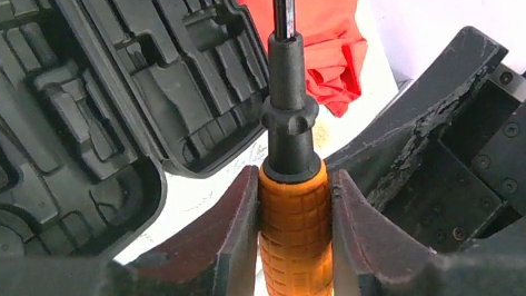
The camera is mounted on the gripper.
sideways alignment to the black tool case at [107, 61] ... Left: 12.6 cm.
tool tip to the screwdriver at [295, 193] ... 2.4 cm.
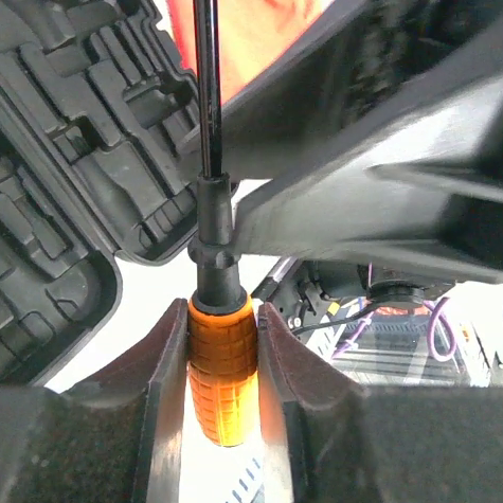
sideways alignment to the black tool case at [43, 111] ... Left: 11.5 cm.
tool tip to the red cloth at [257, 27] ... 38.0 cm.
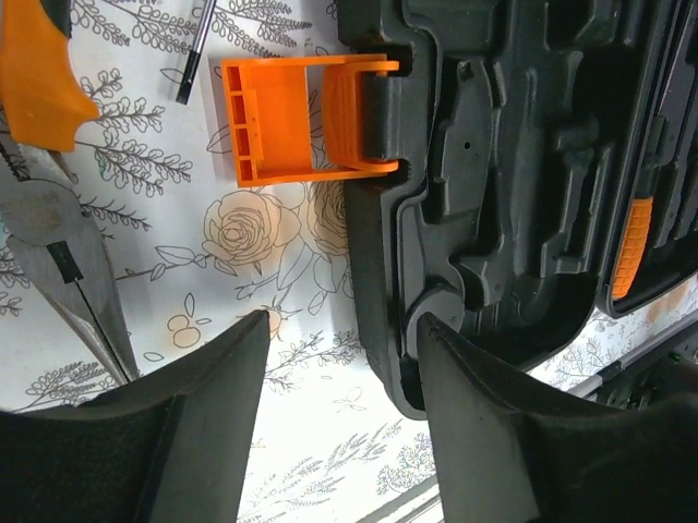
sideways alignment to the slim precision driver at [194, 55] ... Left: 3.9 cm.
tool tip to the black tool case at [525, 114] ... 12.4 cm.
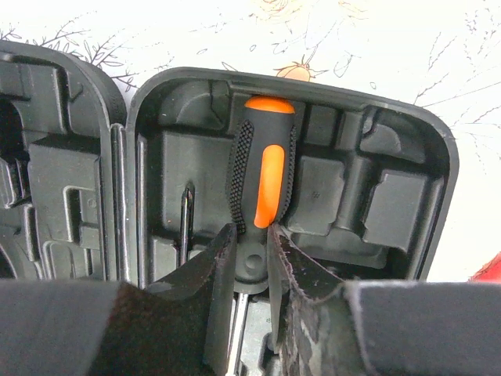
sideways alignment to the tool case at [95, 176] ... Left: 7.6 cm.
